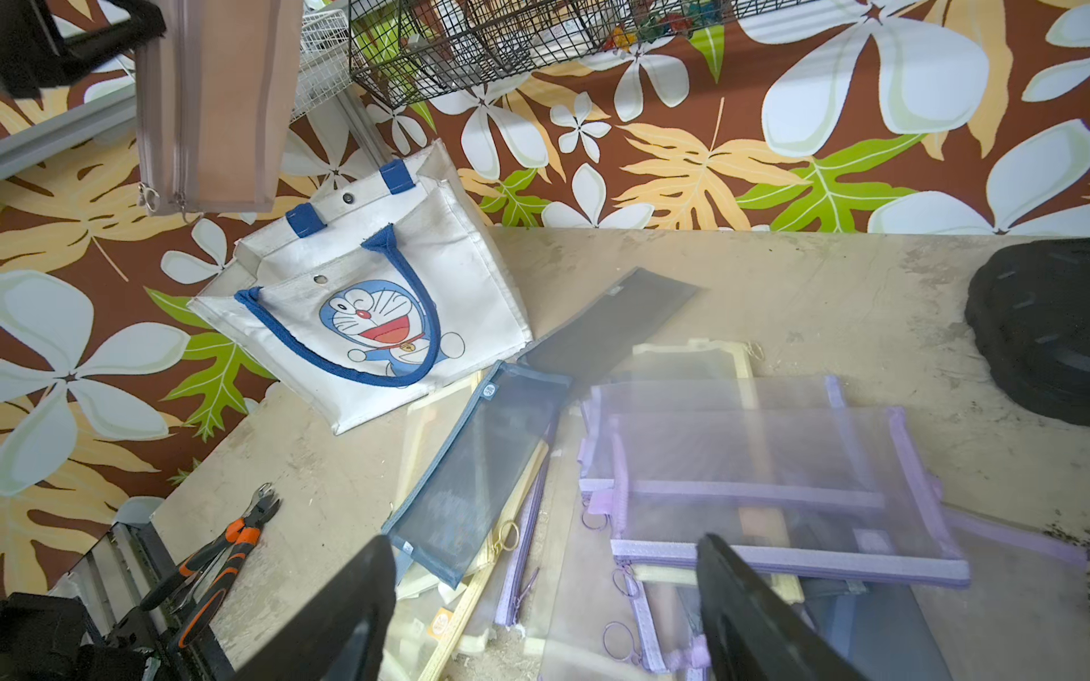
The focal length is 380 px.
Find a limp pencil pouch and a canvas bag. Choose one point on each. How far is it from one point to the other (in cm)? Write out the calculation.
Limp pencil pouch: pixel (217, 106), depth ≈ 32.1 cm
Canvas bag: pixel (472, 265), depth ≈ 45.3 cm
Difference across the image ≈ 21.6 cm
Depth difference = 45.3 - 32.1 = 13.2 cm
Distance = √(difference across the image² + depth difference²) = √(21.6² + 13.2²) = 25.3 cm
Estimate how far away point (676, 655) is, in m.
0.268
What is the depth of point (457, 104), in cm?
66.6
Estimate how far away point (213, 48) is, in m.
0.305
